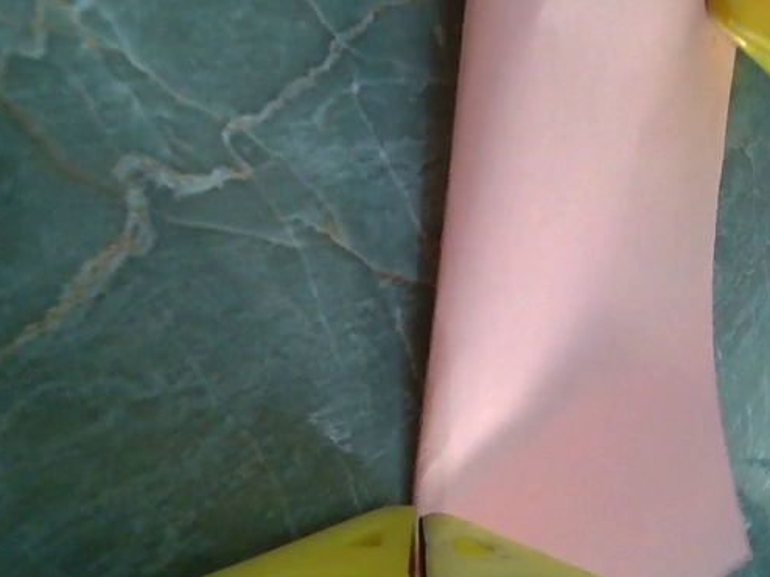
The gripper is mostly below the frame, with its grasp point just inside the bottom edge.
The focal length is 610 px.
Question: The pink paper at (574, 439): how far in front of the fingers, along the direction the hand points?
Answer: About 1.2 inches along the axis.

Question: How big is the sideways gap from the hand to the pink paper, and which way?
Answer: Something like 1.2 inches to the right.

